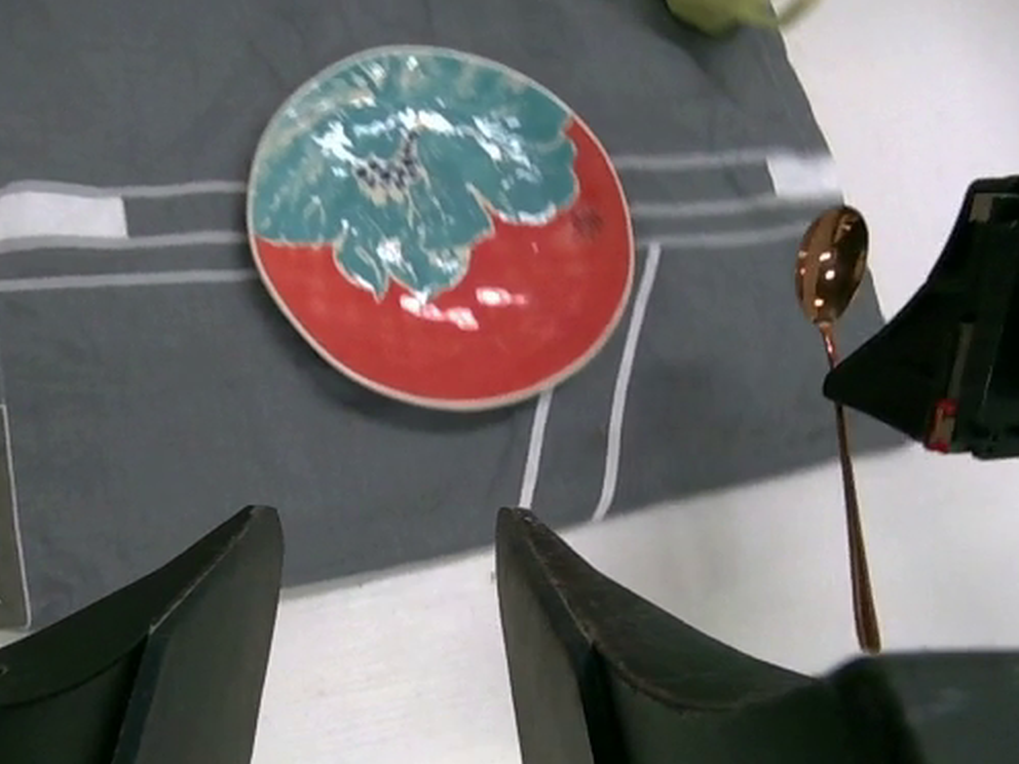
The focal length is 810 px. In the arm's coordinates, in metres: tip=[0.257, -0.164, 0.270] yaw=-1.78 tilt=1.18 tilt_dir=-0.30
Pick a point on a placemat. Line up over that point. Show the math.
Placemat: at (101, 79)
Where the gripper would land: (290, 614)
Offset right in the image ≈ -0.113 m
Offset up in the image ≈ 0.280 m
Image right, in the arm's axes = (cos(yaw), sin(yaw)) = (cos(-1.78), sin(-1.78)) = (-0.208, -0.978)
Image up, in the arm's axes = (-sin(yaw), cos(yaw)) = (0.978, -0.208)
Move = offset right · image right + offset up · image up = -0.113 · (-0.208, -0.978) + 0.280 · (0.978, -0.208) = (0.297, 0.052) m
New position = tip + move = (0.257, -0.164) + (0.297, 0.052) = (0.554, -0.112) m
Distance to move = √(0.297² + 0.052²) = 0.302 m
Lined up before moving (within 0.02 m)? 0.302 ≥ 0.02, so no
